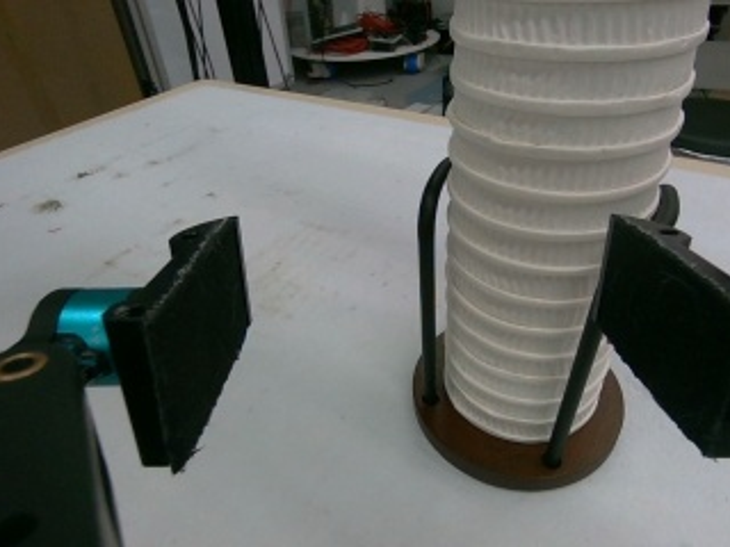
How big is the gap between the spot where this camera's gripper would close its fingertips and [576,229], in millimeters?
77

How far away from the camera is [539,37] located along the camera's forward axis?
131 mm

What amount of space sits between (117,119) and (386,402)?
60.0 cm

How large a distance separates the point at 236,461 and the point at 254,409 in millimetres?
32

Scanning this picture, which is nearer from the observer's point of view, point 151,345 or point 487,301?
point 151,345

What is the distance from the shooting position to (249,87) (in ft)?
2.455

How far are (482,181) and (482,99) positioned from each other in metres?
0.027

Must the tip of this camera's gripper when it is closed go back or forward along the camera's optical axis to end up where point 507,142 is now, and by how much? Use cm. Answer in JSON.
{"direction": "forward", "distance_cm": 3.8}

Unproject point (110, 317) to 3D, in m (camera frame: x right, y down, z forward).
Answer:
(-0.036, 0.006, 0.071)

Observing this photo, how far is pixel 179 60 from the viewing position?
2.102 m

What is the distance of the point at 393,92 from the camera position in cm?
285.9

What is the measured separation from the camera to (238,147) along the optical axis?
0.568 m

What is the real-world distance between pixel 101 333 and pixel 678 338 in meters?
0.096

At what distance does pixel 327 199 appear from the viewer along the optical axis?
45.4 centimetres

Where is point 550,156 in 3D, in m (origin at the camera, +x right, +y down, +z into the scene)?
(0.056, -0.035, 0.146)

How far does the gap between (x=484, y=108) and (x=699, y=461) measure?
197mm

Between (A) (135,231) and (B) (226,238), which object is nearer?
(B) (226,238)

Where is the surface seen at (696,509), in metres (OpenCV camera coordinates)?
(0.143, 0.102, 0.208)

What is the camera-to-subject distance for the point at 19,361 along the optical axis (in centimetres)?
6.9

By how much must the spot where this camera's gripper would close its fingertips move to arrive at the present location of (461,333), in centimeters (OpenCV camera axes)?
(2.9, 2.0, 10.0)

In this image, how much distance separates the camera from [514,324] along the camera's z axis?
0.189 m

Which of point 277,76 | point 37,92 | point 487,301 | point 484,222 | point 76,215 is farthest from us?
point 37,92

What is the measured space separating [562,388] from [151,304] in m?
0.177

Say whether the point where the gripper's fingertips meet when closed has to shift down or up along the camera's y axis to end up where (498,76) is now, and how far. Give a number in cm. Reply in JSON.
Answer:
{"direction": "up", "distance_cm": 6.4}

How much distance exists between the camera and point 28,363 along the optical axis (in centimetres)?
7.0

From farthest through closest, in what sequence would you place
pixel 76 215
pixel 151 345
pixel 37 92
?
pixel 37 92
pixel 76 215
pixel 151 345

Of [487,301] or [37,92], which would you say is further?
[37,92]
